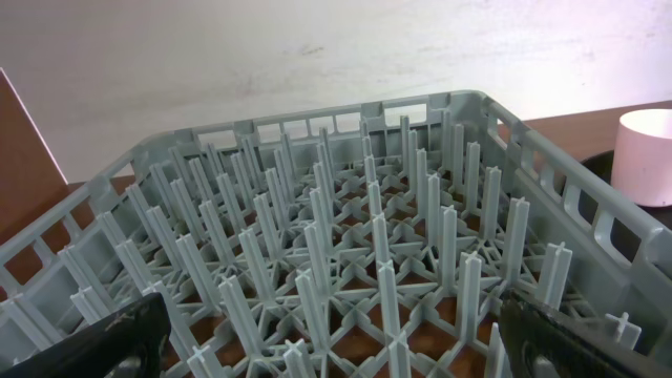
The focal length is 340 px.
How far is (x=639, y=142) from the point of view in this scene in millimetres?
332

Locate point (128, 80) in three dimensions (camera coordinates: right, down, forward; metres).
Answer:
(-0.350, -0.184, 0.568)

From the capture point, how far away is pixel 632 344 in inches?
8.48

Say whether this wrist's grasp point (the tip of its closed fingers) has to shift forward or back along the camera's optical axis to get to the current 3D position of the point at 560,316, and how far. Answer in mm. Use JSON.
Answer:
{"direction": "back", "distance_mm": 21}

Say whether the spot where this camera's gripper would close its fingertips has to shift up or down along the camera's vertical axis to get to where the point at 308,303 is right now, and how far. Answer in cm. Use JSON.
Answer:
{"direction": "down", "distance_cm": 4.3}

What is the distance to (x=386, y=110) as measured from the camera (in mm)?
496

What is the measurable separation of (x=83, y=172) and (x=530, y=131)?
75.5 centimetres

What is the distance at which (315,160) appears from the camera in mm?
516

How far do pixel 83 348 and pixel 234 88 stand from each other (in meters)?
0.565

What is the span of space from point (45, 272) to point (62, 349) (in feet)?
1.053

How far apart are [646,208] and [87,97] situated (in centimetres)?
81.1

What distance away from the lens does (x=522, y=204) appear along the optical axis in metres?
0.252

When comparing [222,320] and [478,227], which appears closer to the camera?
[222,320]

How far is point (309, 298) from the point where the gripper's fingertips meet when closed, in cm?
14.0

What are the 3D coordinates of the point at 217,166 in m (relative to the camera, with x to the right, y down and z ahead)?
(-0.185, -0.037, 0.530)

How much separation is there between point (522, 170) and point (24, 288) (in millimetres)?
473

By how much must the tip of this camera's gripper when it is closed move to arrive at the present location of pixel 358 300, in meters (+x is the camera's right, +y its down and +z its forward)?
(0.020, 0.064, 0.206)

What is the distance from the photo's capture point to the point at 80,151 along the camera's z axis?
633 mm

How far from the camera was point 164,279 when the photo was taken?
350 millimetres

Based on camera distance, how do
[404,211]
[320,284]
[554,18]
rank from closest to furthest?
[320,284], [404,211], [554,18]

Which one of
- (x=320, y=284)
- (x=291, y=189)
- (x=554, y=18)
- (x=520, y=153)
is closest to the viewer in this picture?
(x=320, y=284)

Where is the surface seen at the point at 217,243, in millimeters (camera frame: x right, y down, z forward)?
(-121, 54, 345)

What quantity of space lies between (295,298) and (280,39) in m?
0.414

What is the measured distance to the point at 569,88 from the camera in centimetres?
58.2

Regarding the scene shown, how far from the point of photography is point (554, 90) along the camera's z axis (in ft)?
1.915

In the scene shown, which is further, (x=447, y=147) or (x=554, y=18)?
(x=554, y=18)

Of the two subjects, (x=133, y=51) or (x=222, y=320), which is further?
(x=133, y=51)
